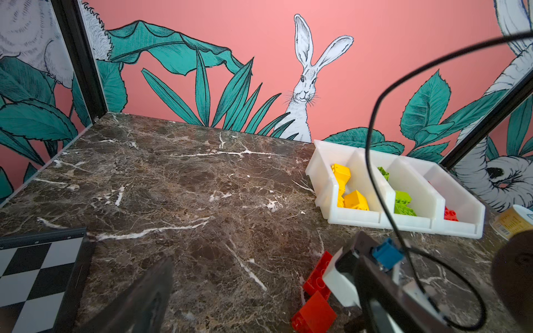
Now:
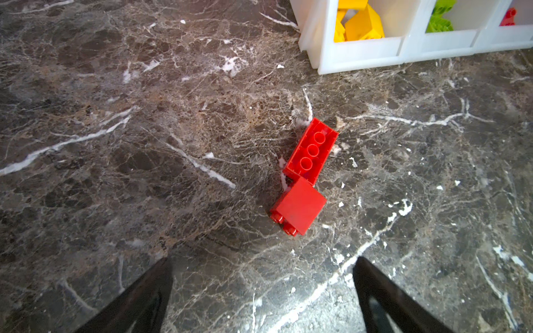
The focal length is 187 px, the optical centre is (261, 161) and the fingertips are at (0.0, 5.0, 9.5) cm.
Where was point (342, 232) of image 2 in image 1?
out of view
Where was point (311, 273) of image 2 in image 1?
out of view
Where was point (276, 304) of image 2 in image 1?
out of view
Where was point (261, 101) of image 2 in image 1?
[289, 232]
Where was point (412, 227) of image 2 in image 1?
out of view
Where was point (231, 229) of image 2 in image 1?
[260, 327]
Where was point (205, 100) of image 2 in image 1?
[254, 222]
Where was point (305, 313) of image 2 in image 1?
out of view
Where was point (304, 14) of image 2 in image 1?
[319, 186]
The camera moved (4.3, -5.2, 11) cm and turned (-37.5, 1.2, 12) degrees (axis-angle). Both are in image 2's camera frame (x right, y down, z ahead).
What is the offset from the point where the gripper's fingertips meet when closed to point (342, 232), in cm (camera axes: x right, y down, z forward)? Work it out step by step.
In image 1: out of view, so can't triangulate
Depth by eye ~ 19.7 cm
Right of the camera ~ 8.6 cm
Down from the camera ~ 7.0 cm
From the fingertips = (right, down, depth) - fingertips = (8.6, 7.0, 19.7) - (0.0, 5.0, 9.5) = (8.6, 2.0, 10.2) cm
Would closing now pinch that exact spot? no
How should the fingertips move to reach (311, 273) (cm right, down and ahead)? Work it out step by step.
In image 1: out of view, so can't triangulate
Depth by eye ~ 18.2 cm
Right of the camera ~ 4.9 cm
Down from the camera ~ 10.2 cm
From the fingertips = (right, down, depth) - fingertips = (4.9, 10.2, 18.2) - (0.0, 5.0, 9.5) = (4.9, 5.2, 8.7) cm
Would closing now pinch that exact spot? no
